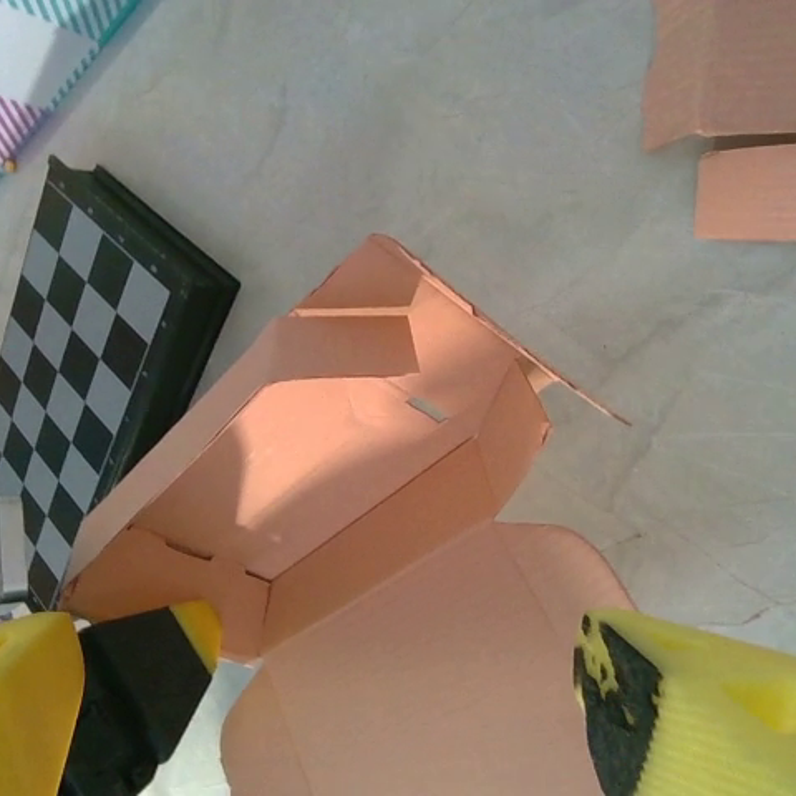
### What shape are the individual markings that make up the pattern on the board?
They are squares.

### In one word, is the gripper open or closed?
Open

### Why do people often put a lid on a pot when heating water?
A lid keeps heat in, so the water boils faster.

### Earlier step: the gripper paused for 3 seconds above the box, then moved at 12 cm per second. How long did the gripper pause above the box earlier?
3 seconds

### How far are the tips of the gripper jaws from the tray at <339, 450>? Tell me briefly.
About 17.7 cm from the tray at <339, 450>.

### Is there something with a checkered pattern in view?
Yes, there is a black and light grey checkered board on the left.

